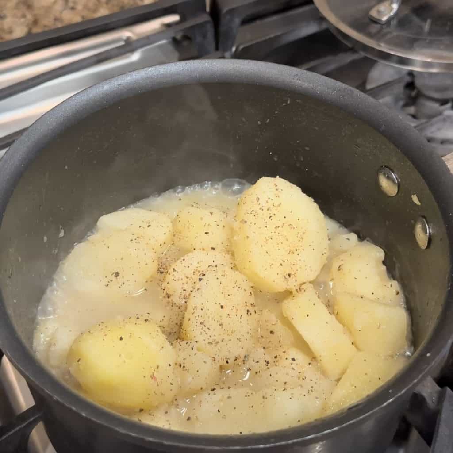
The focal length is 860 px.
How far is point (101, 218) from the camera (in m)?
0.459
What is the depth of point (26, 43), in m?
0.461
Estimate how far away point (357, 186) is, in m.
0.441
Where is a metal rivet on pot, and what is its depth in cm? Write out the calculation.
Pixel: (422, 232)
Edges: (420, 217), (424, 249)
Span in pixels = √((424 − 420)² + (249 − 217)²) = 32 px
Physical span ≈ 1.5 cm
Distance = focal length × physical span ÷ span in pixels = 860 × 1.5 ÷ 32 = 40.3 cm
